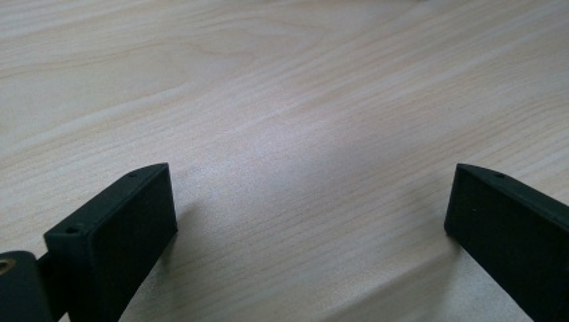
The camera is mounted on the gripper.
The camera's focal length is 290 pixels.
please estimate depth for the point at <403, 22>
Approximately 20.4cm

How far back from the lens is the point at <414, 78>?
Approximately 18.1cm

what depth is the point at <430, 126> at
Approximately 16.5cm

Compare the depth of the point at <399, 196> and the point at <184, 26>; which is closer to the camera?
The point at <399, 196>

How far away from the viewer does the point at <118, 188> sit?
Approximately 8.2cm

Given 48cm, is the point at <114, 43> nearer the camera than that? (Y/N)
Y

